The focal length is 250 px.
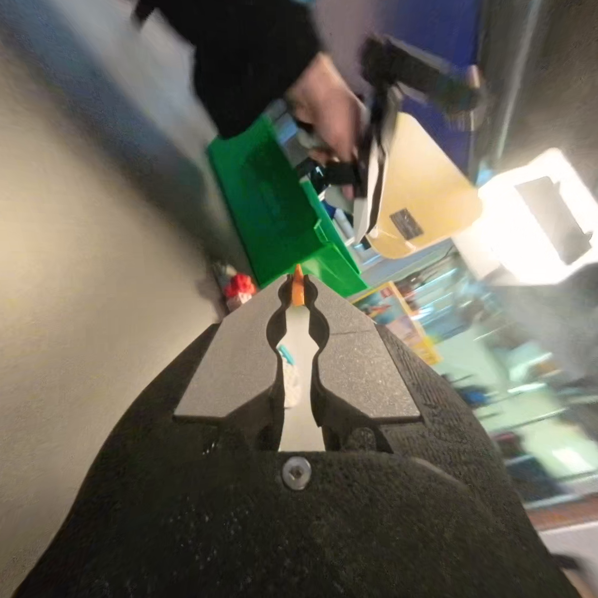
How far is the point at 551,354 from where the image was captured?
3825 mm

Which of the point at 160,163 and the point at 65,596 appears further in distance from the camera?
the point at 160,163

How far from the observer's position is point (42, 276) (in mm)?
112

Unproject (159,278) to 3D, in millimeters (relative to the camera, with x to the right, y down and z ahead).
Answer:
(-96, -14, 172)

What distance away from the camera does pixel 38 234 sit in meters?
0.12

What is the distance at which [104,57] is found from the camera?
0.25 m

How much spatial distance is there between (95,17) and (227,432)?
0.46 meters

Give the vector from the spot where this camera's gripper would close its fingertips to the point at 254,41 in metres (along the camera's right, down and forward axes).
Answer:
(-0.039, -0.215, 0.069)

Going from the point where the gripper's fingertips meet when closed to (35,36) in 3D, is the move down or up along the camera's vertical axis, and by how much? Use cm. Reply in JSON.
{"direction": "up", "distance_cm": 17.7}

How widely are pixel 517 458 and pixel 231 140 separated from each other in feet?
7.55

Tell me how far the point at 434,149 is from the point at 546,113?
3.41 meters

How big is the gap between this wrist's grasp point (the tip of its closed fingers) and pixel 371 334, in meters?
0.07

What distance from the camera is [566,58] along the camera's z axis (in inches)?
86.13

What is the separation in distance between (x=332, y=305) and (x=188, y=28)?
29.6cm

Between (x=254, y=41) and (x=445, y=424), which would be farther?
(x=254, y=41)

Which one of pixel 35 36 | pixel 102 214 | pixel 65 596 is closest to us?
pixel 65 596

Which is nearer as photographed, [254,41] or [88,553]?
[88,553]

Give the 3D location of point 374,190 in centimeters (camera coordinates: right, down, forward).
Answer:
(9.8, -14.0, 32.3)

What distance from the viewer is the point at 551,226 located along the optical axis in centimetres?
43.5

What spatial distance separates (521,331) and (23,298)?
6.09 m

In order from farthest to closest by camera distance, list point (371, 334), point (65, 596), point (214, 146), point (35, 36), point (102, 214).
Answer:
point (214, 146) > point (35, 36) > point (102, 214) > point (371, 334) > point (65, 596)

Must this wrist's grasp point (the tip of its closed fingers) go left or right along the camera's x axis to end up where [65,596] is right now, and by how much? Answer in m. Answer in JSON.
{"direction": "left", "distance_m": 0.034}

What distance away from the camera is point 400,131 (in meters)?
0.58

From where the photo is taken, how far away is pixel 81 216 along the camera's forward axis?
0.471 feet

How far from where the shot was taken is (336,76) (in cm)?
24.5

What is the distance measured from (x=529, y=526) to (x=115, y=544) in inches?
2.87

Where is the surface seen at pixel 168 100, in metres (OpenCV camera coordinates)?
(-0.182, -0.277, 0.350)
